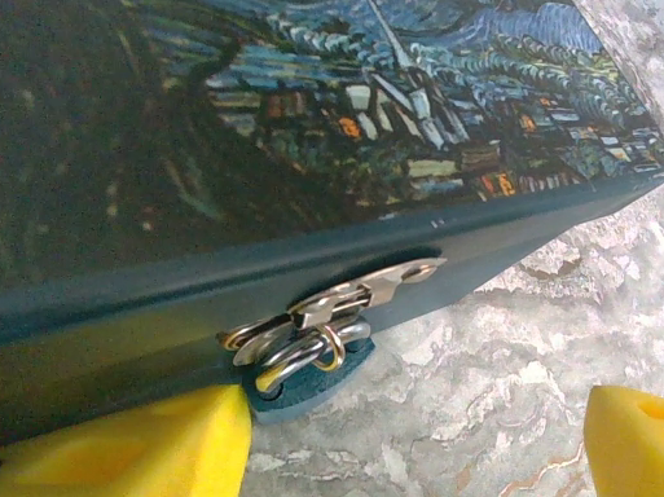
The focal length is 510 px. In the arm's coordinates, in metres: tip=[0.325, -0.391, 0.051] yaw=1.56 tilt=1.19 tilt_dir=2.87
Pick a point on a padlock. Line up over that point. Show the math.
Padlock: pixel (303, 359)
Going straight down, the gripper lands at: (336, 452)
Error right in the picture ≈ -0.024 m
Error up in the picture ≈ 0.005 m
Picture right, in the arm's axes = (cos(yaw), sin(yaw)) = (cos(1.56), sin(1.56)) = (0.011, 1.000)
Picture up, in the arm's axes = (-sin(yaw), cos(yaw)) = (-1.000, 0.011)
Move = error right × picture right + error up × picture up = -0.024 × (0.011, 1.000) + 0.005 × (-1.000, 0.011) = (-0.005, -0.024) m
New position = tip + move = (0.325, -0.391) + (-0.005, -0.024) = (0.320, -0.415) m
Distance to move = √((-0.005)² + (-0.024)²) = 0.025 m
Lined up before the move (within 0.02 m)? 0.025 ≥ 0.02, so no
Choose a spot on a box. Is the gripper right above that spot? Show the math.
Box: pixel (377, 67)
Going straight down, the gripper lands at: (336, 452)
Error right in the picture ≈ -0.034 m (as if seen from straight overhead; perspective puts the point's pixel right of the landing spot)
Error up in the picture ≈ 0.029 m
Picture right, in the arm's axes = (cos(yaw), sin(yaw)) = (cos(1.56), sin(1.56)) = (0.011, 1.000)
Picture up, in the arm's axes = (-sin(yaw), cos(yaw)) = (-1.000, 0.011)
Move = error right × picture right + error up × picture up = -0.034 × (0.011, 1.000) + 0.029 × (-1.000, 0.011) = (-0.029, -0.034) m
New position = tip + move = (0.325, -0.391) + (-0.029, -0.034) = (0.296, -0.425) m
Distance to move = √((-0.029)² + (-0.034)²) = 0.045 m
Lined up (within 0.02 m)? 0.045 ≥ 0.02, so no
